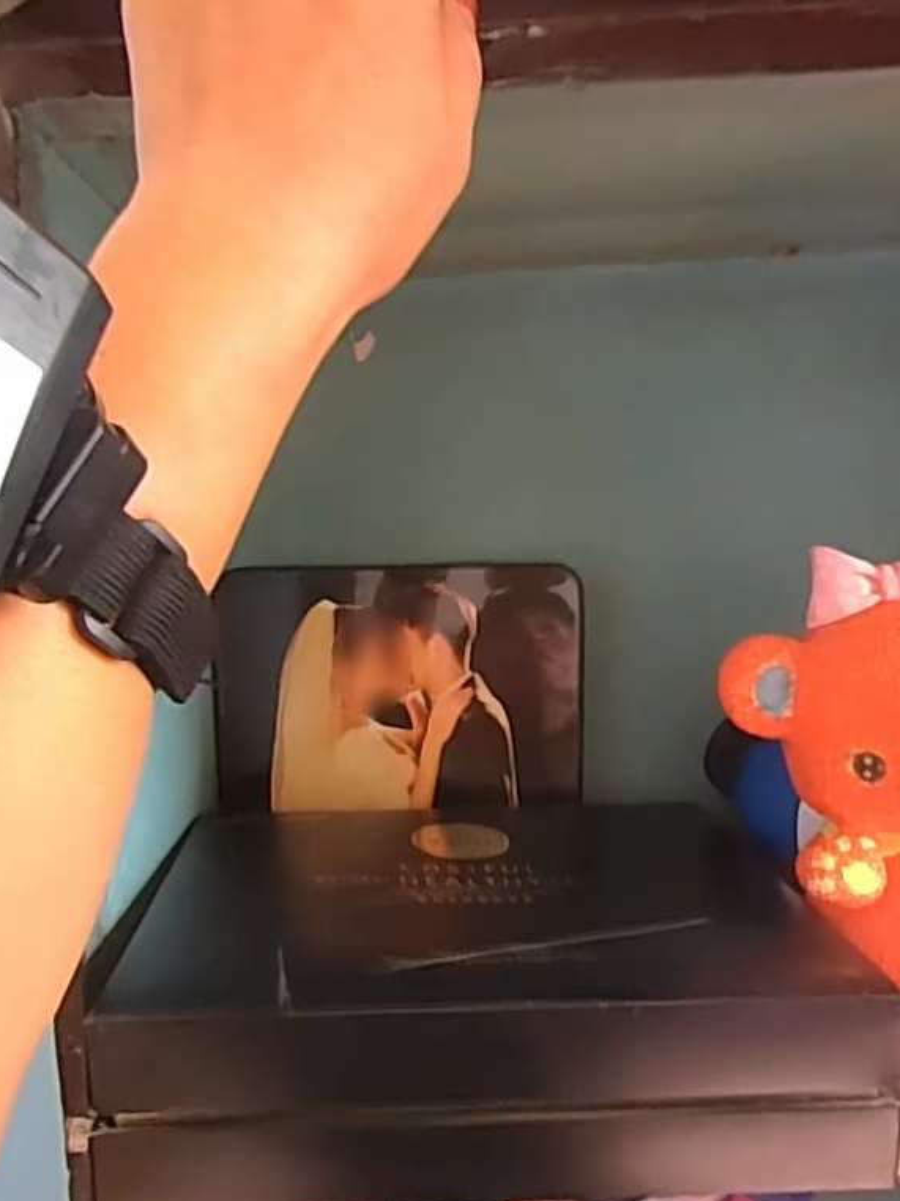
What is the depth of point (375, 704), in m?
0.606
